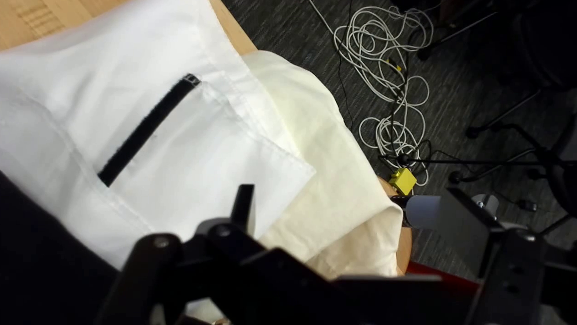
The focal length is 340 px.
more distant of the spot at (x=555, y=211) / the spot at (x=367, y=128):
the spot at (x=555, y=211)
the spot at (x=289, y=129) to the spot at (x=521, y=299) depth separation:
10.3 in
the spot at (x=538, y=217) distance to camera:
82.2 in
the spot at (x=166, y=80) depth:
11.8 in
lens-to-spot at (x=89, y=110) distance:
9.9 in
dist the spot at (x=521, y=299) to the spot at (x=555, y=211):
105.5 in
